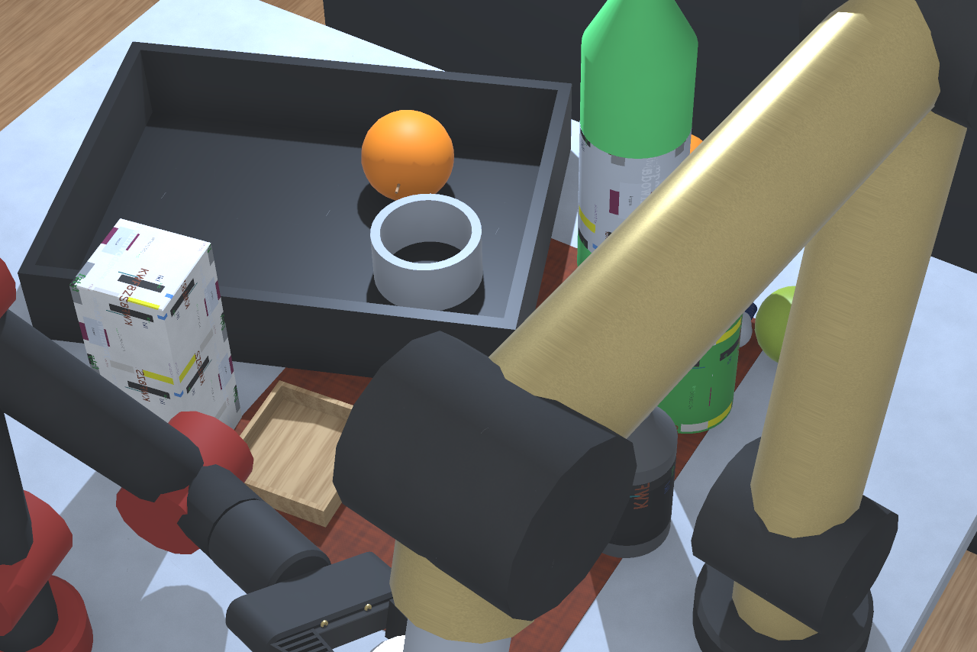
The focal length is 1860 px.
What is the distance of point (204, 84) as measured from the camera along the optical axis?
5.523 ft

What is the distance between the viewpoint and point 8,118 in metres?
2.70

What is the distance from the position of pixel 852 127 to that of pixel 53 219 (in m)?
0.81

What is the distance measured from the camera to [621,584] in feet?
4.42

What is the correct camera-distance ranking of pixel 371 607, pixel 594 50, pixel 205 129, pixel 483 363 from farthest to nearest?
pixel 205 129
pixel 594 50
pixel 371 607
pixel 483 363

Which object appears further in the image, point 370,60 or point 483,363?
point 370,60

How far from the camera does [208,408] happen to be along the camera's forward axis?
54.95 inches

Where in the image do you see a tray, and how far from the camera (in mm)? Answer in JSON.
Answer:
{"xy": [296, 451], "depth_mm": 1433}

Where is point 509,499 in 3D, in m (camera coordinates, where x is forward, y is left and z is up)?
(0.789, -0.009, -0.074)

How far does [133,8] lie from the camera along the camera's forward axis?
2878 mm

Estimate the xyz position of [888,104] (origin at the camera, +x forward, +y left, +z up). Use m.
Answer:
(0.924, -0.199, 0.110)

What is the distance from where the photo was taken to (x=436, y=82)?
1.63 meters

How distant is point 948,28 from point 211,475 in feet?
1.94

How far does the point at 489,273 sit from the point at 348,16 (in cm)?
66.2

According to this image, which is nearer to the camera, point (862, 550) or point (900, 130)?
point (900, 130)

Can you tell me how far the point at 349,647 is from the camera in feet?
4.31

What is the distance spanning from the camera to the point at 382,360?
147.2cm

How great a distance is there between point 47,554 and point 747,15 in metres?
0.91
